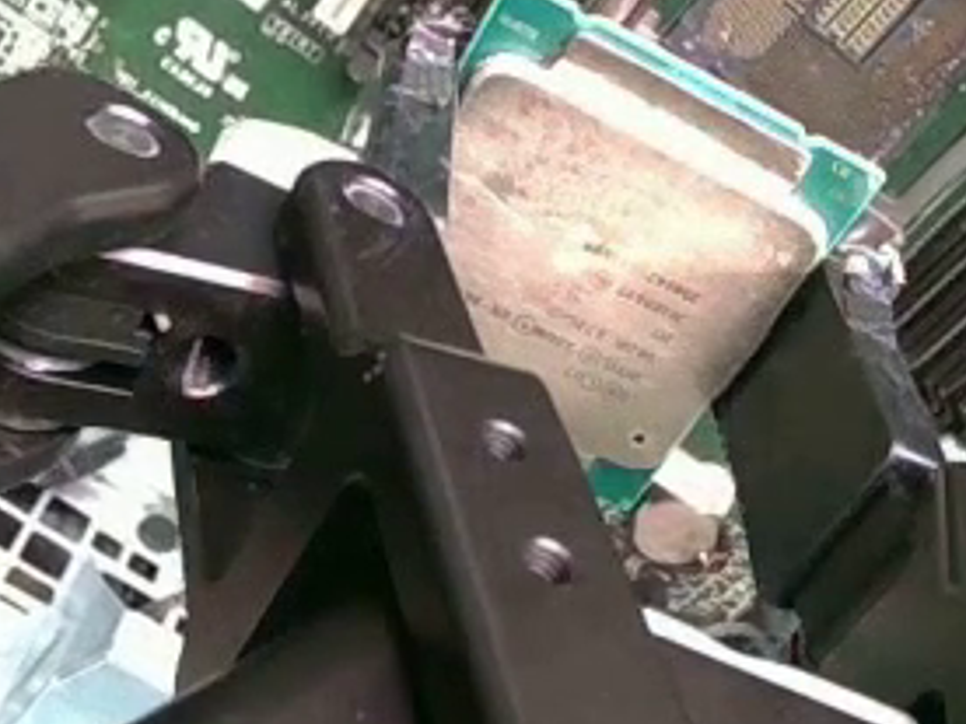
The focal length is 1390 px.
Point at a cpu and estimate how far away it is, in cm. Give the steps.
Location: (614, 250)
Opposite edges: (456, 100), (758, 349)
Apparent span = √((758 − 456)² + (349 − 100)²) = 391 px
Real span ≈ 4.3 cm
Depth = focal length × real span ÷ apparent span = 1390 × 4.3 ÷ 391 = 15.3 cm
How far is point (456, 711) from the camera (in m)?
0.072
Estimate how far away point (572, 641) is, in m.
0.075
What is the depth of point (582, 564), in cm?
8.1
